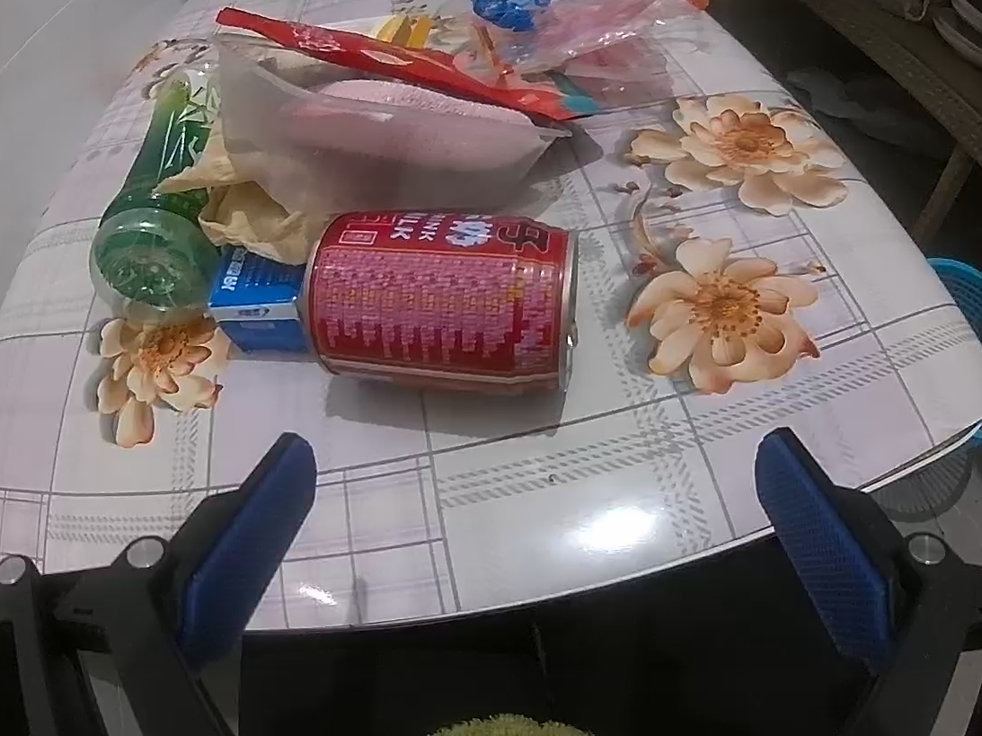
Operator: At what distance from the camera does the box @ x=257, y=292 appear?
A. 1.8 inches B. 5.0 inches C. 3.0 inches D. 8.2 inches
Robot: D.
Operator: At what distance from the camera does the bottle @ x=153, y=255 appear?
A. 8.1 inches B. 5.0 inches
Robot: A.
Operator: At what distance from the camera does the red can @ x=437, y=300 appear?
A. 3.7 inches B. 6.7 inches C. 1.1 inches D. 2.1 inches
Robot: B.
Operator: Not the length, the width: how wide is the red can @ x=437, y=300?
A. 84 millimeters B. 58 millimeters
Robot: B.
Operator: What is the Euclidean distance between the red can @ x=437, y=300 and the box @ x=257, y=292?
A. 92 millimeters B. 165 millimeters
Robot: A.
